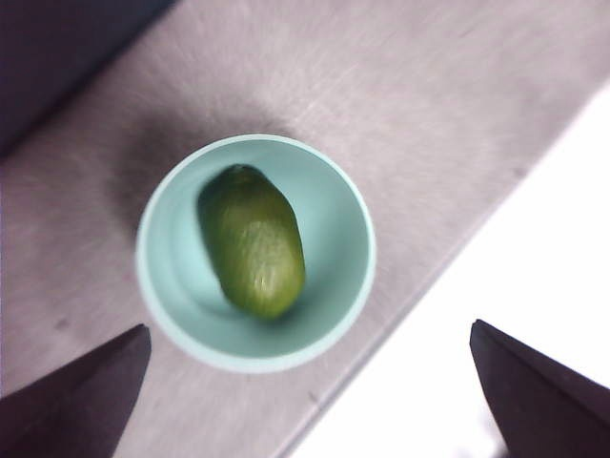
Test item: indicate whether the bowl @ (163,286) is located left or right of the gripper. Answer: Easy: left.
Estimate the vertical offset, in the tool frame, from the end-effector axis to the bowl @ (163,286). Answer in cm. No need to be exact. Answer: Go 4 centimeters down.
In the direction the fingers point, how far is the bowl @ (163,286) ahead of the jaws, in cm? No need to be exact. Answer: Around 9 centimeters forward.
